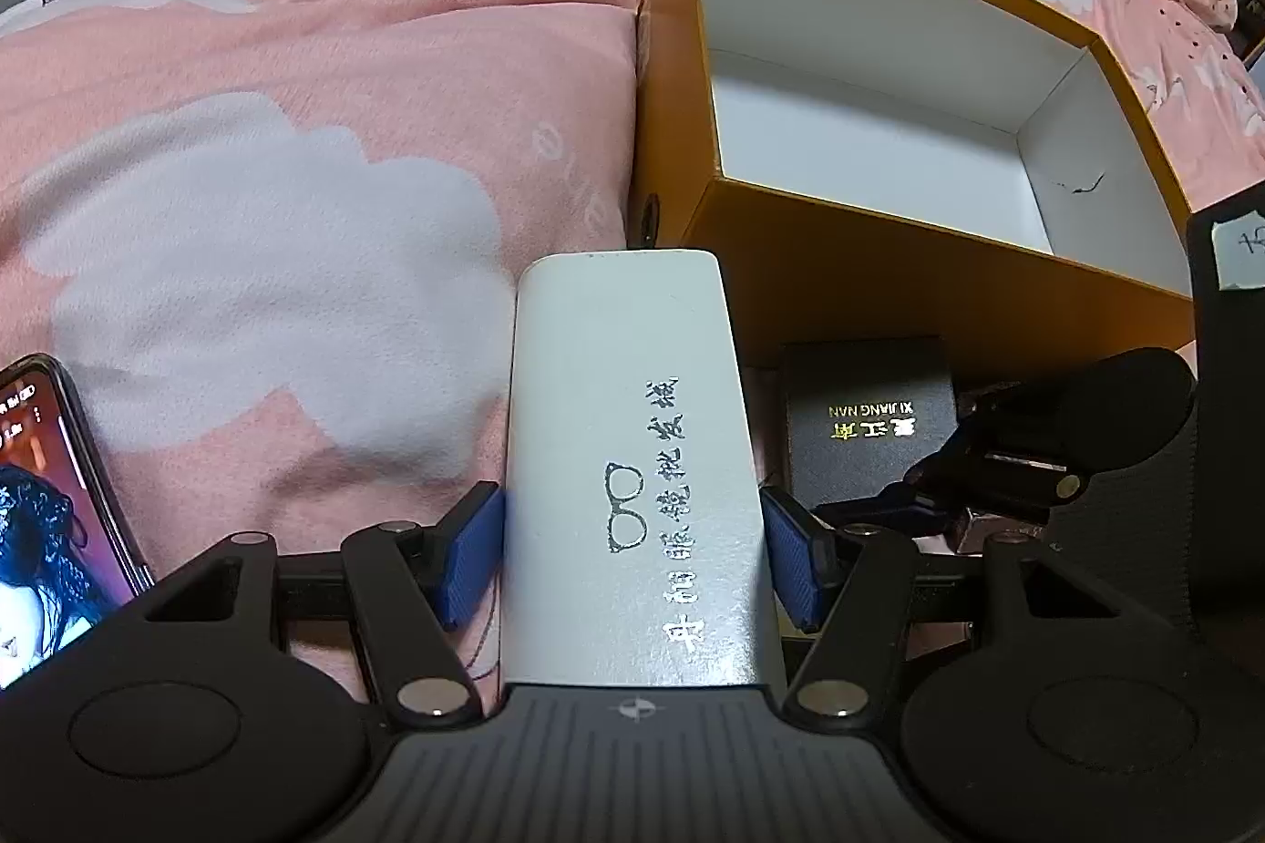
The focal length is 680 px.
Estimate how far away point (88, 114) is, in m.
0.145
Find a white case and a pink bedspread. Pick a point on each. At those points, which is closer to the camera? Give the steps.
White case: pixel (634, 569), depth ≈ 12.6 cm
Pink bedspread: pixel (260, 169), depth ≈ 15.9 cm
Compare the depths: 12.6 < 15.9
Closer to the camera: white case
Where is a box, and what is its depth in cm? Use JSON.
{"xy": [898, 145], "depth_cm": 40.5}
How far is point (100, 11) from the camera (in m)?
0.205
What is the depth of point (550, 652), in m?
0.116
